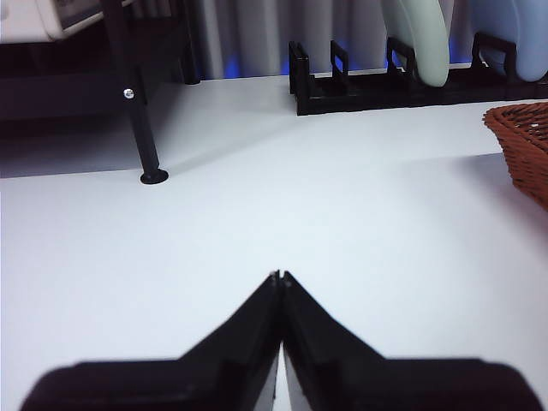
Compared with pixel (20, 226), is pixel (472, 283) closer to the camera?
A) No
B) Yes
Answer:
B)
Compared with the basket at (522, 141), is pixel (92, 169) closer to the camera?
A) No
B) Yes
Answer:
A)
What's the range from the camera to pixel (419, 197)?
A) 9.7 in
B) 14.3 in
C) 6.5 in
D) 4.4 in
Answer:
B)
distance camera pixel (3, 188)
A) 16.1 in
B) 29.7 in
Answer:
A)
